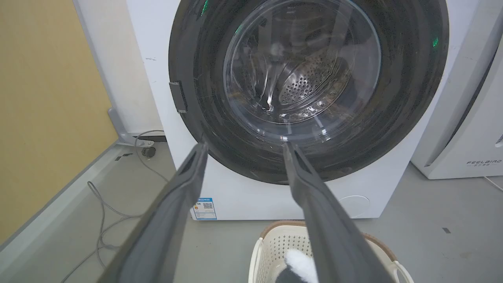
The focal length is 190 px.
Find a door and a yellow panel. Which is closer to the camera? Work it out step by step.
Door: pixel (404, 98), depth ≈ 35.6 cm
Yellow panel: pixel (43, 110), depth ≈ 66.5 cm
Comparison: 35.6 < 66.5
Closer to the camera: door
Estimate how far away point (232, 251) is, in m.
0.576
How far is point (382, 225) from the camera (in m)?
0.612
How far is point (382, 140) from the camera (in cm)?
39.9
